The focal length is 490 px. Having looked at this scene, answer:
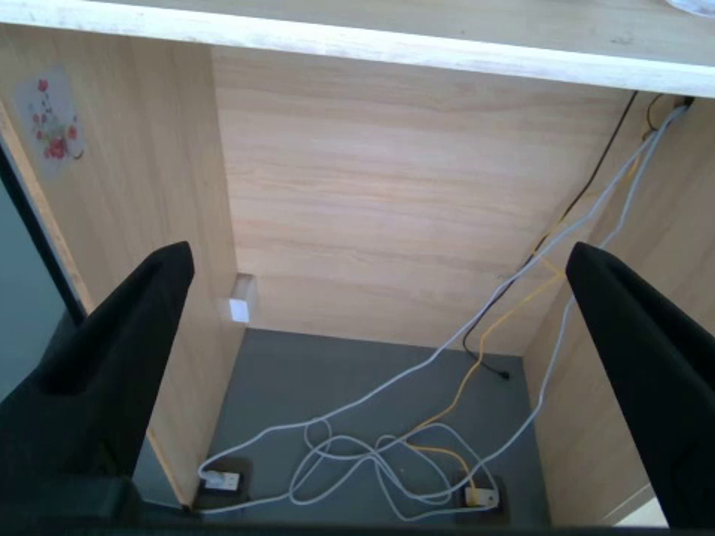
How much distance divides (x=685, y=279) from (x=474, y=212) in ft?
1.304

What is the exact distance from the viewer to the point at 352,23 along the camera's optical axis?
11.72 inches

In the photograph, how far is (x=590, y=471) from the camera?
3.236ft

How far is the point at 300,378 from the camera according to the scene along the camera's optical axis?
1.279 m

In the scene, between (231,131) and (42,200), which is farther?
(231,131)

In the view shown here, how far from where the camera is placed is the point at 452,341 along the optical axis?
4.424ft

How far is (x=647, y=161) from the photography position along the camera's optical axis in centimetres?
90.2

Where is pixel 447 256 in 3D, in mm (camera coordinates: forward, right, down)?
(1143, 205, -22)

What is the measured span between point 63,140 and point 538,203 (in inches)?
33.66

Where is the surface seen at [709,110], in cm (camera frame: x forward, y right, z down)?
(77.9, 53.4, -23.8)

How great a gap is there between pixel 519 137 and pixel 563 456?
68.5cm

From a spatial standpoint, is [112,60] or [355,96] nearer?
[112,60]

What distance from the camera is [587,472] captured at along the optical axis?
999mm

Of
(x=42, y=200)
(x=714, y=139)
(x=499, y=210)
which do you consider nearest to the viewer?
(x=42, y=200)

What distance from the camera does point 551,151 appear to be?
3.094 feet

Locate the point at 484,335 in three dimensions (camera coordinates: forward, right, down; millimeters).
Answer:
(1323, 335, 181)

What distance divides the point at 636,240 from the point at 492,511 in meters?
0.659

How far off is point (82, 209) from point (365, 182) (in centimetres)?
60.4

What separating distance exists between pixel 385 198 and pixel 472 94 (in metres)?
0.266

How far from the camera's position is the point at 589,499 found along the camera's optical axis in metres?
0.983

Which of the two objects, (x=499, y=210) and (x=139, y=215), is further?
(x=499, y=210)

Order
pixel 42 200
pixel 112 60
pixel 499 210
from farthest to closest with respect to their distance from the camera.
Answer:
pixel 499 210 → pixel 112 60 → pixel 42 200

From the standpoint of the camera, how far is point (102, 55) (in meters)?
0.509
